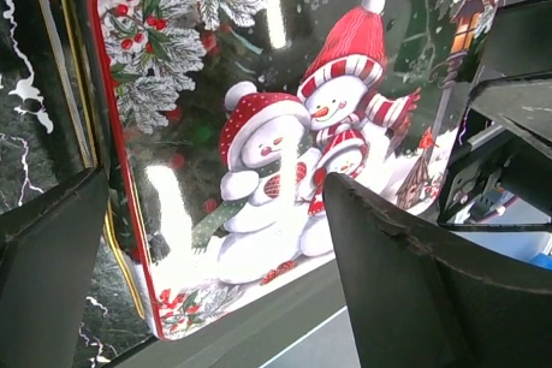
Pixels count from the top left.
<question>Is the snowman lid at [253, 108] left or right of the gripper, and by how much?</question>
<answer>1.2 cm to the right to line up with the snowman lid at [253, 108].</answer>
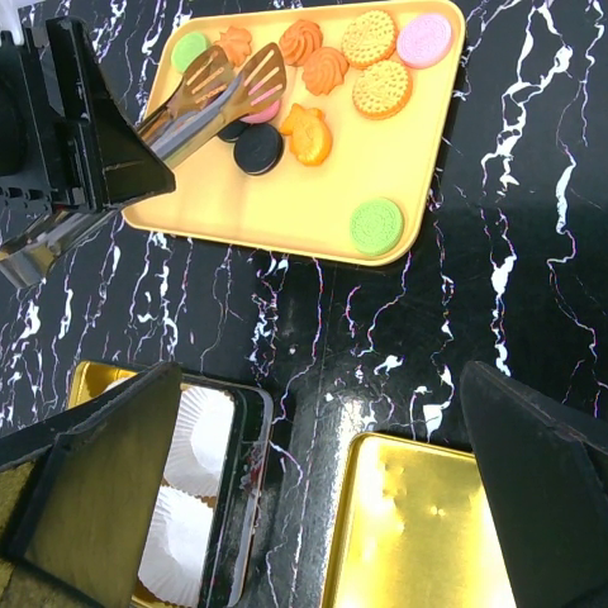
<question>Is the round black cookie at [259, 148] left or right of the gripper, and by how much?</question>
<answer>5.4 cm to the left to line up with the round black cookie at [259, 148].</answer>
